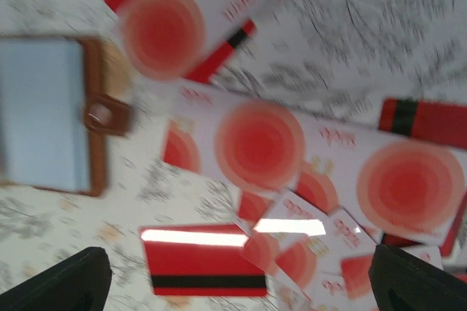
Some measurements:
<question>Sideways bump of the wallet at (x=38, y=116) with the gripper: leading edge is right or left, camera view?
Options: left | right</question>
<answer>left</answer>
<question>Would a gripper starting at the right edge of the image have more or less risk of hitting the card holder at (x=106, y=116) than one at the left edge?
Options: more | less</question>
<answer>less</answer>
